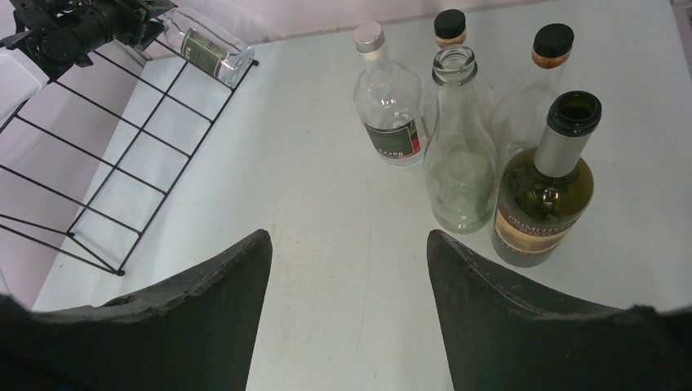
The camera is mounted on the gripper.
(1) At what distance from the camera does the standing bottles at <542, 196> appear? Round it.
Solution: The camera sees the standing bottles at <542, 196> at a depth of 29 cm.
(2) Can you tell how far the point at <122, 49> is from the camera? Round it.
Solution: In camera coordinates, the point at <122, 49> has a depth of 89 cm.
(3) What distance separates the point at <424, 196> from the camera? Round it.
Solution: From the lens, the point at <424, 196> is about 53 cm away.
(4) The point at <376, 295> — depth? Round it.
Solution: From the lens, the point at <376, 295> is about 49 cm away.
